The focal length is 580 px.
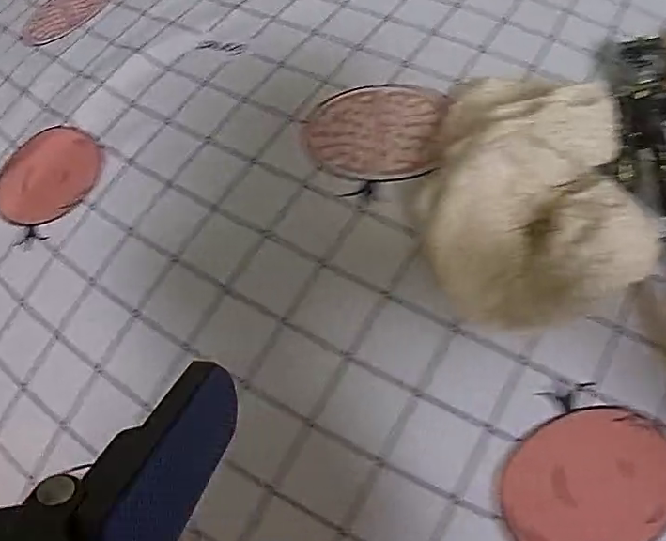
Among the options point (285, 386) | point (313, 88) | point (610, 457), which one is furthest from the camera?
point (313, 88)

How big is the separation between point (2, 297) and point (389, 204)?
191 millimetres

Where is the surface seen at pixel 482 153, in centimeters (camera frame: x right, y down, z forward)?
(5.2, -4.1, 19.6)

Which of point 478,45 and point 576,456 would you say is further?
point 478,45

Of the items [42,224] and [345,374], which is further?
[42,224]

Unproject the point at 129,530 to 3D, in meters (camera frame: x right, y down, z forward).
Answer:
(-0.032, 0.038, 0.076)

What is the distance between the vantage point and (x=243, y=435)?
0.206 meters

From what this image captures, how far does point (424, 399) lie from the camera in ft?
0.667

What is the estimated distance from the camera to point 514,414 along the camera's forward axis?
19.6 cm

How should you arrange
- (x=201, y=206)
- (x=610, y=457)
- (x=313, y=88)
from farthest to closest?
1. (x=313, y=88)
2. (x=201, y=206)
3. (x=610, y=457)

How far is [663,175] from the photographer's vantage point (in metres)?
0.204

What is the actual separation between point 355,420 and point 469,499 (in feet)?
0.159

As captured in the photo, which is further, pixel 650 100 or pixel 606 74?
pixel 606 74

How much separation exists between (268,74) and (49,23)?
0.617 ft

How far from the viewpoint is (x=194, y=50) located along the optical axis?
30.4 cm

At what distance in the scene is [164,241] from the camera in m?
0.248

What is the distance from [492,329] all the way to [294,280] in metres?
0.080

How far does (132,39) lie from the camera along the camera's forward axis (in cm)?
31.7

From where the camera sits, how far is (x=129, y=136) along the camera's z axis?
0.280 meters

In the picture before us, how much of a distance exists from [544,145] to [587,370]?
8.6 cm

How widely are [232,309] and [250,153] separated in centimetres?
7.7

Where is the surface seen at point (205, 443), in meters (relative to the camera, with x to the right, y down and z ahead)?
(-0.025, 0.032, 0.102)

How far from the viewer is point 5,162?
0.936 ft
